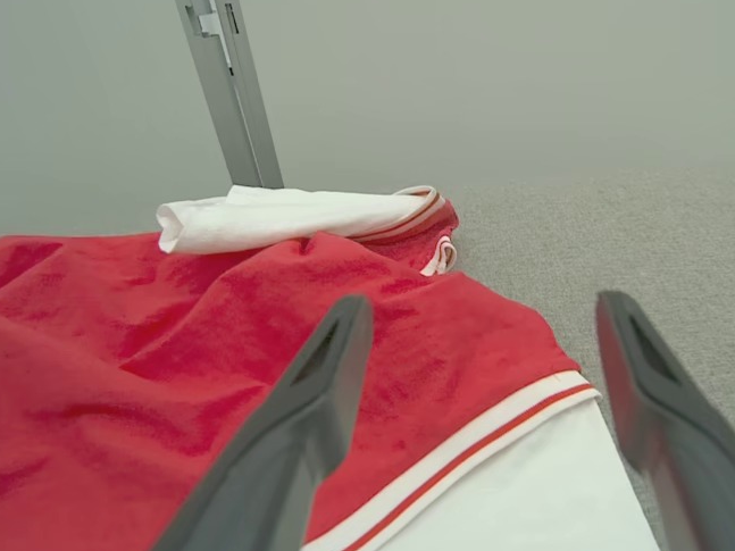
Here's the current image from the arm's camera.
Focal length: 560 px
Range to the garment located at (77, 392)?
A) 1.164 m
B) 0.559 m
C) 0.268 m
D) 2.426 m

C) 0.268 m

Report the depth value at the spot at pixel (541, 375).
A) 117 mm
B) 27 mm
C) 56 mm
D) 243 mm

D) 243 mm

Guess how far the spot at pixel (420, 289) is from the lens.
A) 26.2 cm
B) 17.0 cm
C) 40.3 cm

A) 26.2 cm

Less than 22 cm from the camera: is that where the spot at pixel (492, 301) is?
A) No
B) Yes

A) No

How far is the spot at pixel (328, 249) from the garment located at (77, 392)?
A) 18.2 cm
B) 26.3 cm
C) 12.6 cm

C) 12.6 cm

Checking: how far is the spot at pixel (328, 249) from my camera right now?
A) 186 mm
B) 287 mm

B) 287 mm

